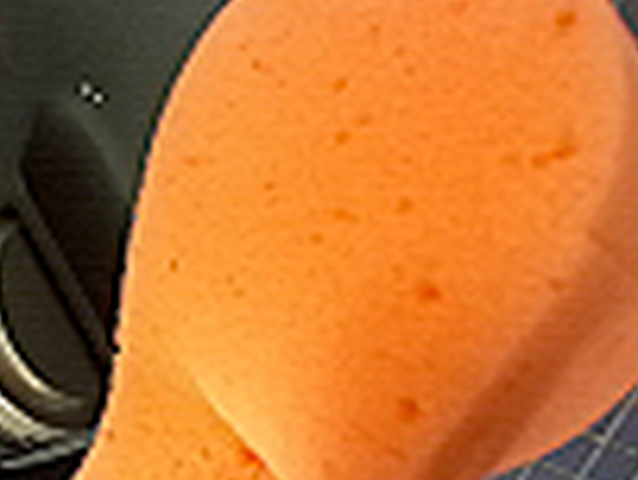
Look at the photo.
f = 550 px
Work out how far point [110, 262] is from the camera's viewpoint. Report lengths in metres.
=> 0.282 metres.
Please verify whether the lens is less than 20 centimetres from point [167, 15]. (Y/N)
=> N.
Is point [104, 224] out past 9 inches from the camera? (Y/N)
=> Y.
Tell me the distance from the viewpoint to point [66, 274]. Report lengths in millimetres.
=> 265 millimetres.
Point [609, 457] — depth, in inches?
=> 23.4 inches.
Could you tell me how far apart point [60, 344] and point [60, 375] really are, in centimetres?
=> 1.6 centimetres.
